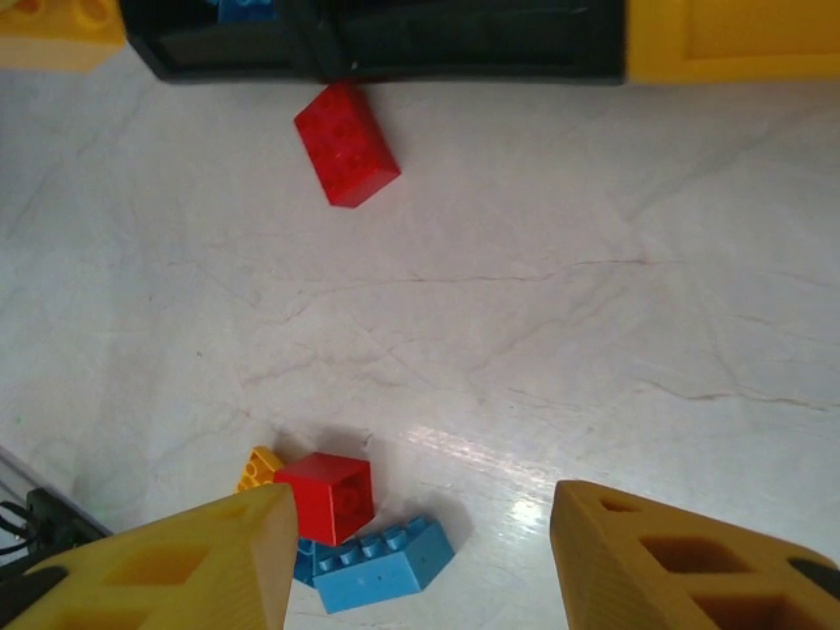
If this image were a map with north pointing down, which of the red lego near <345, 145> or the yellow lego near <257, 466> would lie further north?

The yellow lego

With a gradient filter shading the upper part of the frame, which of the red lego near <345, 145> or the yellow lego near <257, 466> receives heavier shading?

The red lego

